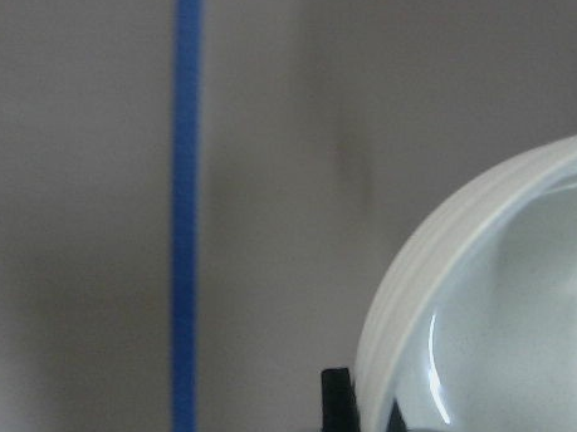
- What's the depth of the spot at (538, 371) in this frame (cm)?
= 19.0
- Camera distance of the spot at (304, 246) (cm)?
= 24.5
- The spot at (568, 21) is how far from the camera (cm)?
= 24.2
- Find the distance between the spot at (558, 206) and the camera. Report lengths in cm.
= 17.3
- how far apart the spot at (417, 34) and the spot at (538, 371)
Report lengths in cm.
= 13.5
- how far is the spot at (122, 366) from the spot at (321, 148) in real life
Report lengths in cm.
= 12.0
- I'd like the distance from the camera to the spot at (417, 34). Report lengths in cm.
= 23.2
